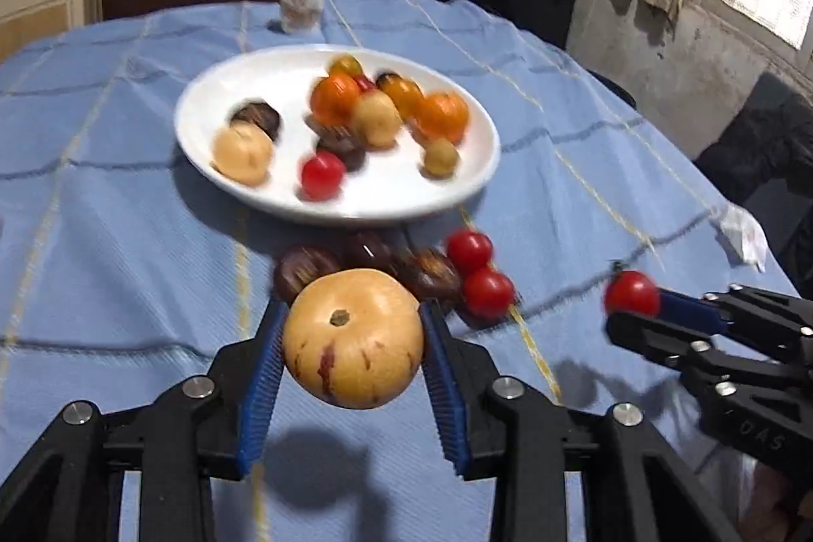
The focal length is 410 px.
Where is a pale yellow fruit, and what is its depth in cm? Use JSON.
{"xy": [353, 337], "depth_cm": 9.8}
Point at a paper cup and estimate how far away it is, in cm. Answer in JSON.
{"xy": [299, 0], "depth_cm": 49.4}
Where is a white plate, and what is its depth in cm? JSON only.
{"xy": [251, 78], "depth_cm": 36.8}
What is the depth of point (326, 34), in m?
0.540
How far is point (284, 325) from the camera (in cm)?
10.9
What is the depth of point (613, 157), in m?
0.372
